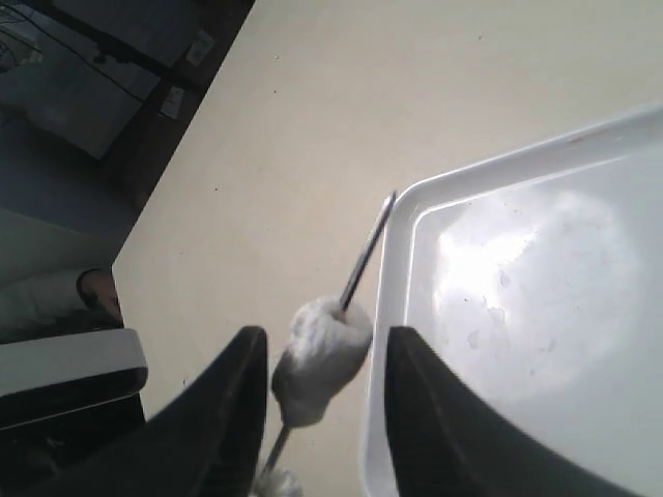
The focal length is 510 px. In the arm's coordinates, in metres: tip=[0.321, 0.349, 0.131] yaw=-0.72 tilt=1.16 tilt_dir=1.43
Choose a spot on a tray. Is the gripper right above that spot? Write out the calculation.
Tray: pixel (523, 261)
Spot straight below the gripper: (327, 362)
Offset right in the image: about -0.024 m (as if seen from straight overhead; perspective puts the point's pixel right of the landing spot)
Offset up in the image: about 0.083 m
Image right, in the arm's axes = (cos(yaw), sin(yaw)) = (cos(-0.72), sin(-0.72)) = (0.752, -0.659)
Image up, in the arm's axes = (-sin(yaw), cos(yaw)) = (0.659, 0.752)
Move = offset right * image right + offset up * image up = -0.024 * (0.752, -0.659) + 0.083 * (0.659, 0.752) = (0.037, 0.078) m
Target = tip + move = (0.321, 0.349) + (0.037, 0.078) = (0.358, 0.427) m
Distance to move = sqrt(0.037^2 + 0.078^2) = 0.086 m
Lined up (within 0.02 m)? 0.086 >= 0.02, so no
